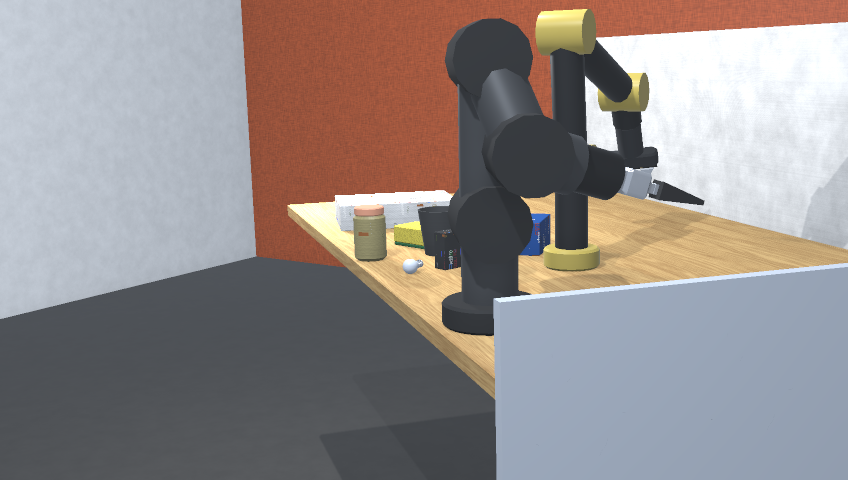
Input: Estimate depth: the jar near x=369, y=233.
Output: 1.87 meters
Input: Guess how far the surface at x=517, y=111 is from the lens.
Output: 1.28 meters
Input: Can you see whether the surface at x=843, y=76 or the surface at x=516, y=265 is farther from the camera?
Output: The surface at x=843, y=76
